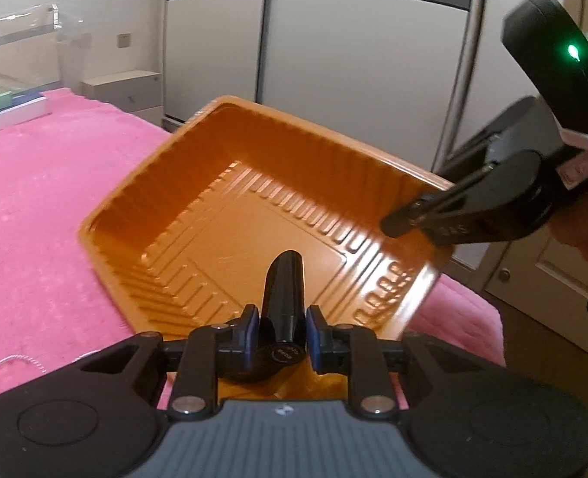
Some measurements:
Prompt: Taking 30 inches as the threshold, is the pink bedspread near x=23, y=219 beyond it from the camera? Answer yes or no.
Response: no

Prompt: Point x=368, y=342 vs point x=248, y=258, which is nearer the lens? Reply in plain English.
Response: Looking at point x=368, y=342 and point x=248, y=258, the camera sits closer to point x=368, y=342.

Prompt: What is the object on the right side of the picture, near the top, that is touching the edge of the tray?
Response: It is a black robotic gripper.

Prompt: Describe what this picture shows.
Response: A black gripper holds the edge of a tilted orange plastic tray above a pink surface, while another gripper at the bottom of the view has a shiny black object between its fingers.

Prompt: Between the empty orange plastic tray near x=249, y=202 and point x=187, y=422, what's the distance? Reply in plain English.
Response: Taking depth into account, the empty orange plastic tray near x=249, y=202 and point x=187, y=422 are 10.5 inches apart.

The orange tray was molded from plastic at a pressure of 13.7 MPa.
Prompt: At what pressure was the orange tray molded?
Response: The orange tray was molded at a pressure of 13.7 MPa.

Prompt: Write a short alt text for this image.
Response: Two black grippers with a tilted orange tray and a dark, shiny object over a pink cloth.

